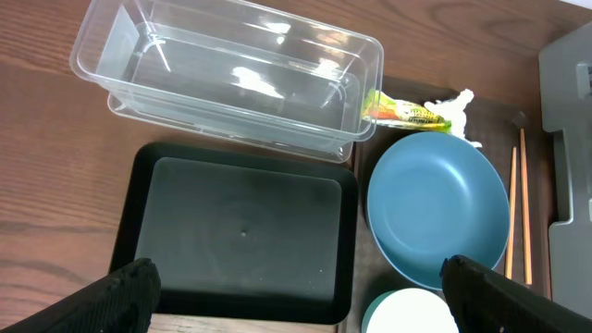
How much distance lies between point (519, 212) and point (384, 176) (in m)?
0.229

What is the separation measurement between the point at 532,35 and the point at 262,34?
1.639ft

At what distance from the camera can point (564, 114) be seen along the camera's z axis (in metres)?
0.465

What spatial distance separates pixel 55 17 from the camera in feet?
1.322

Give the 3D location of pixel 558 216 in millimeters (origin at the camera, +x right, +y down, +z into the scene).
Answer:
(401, 77, 457)

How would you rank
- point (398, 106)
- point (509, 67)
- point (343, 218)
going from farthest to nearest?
point (509, 67)
point (398, 106)
point (343, 218)

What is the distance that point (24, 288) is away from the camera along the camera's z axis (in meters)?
0.331

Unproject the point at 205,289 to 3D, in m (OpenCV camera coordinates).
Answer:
(-0.111, 0.147, 0.360)

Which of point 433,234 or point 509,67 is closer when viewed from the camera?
point 433,234

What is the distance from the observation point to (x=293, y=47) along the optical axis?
400mm

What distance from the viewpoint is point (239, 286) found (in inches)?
14.45

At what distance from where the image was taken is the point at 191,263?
0.363 meters

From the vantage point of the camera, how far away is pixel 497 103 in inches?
19.23

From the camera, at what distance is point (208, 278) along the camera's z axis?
14.29 inches

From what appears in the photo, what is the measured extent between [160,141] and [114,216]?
10.6cm

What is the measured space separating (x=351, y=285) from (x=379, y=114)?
23.9cm

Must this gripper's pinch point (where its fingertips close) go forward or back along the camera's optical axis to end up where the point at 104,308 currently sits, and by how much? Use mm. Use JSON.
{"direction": "back", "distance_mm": 25}

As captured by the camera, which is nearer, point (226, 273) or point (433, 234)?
point (226, 273)

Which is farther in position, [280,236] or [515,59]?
[515,59]

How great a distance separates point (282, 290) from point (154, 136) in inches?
10.10

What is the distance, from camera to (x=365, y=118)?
0.344m

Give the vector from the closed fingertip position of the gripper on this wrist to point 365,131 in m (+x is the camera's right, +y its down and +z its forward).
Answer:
(0.075, -0.072, 0.232)

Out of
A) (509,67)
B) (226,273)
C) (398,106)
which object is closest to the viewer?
(226,273)

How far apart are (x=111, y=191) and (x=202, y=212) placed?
112 mm

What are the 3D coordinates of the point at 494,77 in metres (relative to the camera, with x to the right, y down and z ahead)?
(0.333, -0.152, 0.504)

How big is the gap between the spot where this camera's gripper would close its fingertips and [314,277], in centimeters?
31.0

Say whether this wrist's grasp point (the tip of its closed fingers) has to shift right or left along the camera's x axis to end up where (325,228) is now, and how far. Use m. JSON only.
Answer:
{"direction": "right", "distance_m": 0.037}
